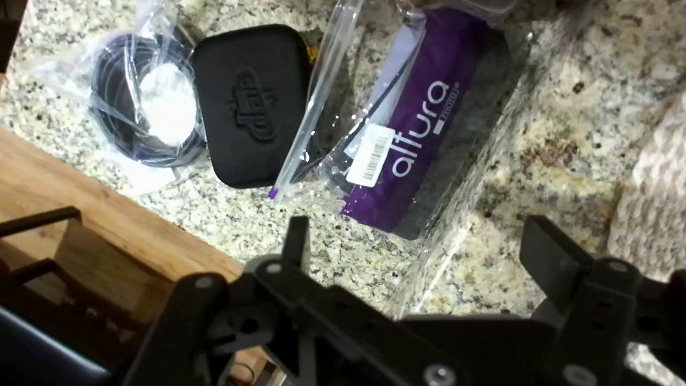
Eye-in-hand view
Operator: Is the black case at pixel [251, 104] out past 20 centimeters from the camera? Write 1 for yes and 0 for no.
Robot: 1
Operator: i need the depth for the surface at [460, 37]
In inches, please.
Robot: 12 inches
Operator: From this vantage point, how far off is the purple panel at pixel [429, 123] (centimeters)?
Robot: 32 centimeters
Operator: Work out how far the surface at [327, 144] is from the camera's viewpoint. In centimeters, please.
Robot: 35 centimeters
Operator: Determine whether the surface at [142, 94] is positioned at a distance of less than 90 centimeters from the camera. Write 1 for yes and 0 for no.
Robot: 1
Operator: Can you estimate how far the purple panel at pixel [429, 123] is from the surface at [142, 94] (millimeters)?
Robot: 283 millimeters
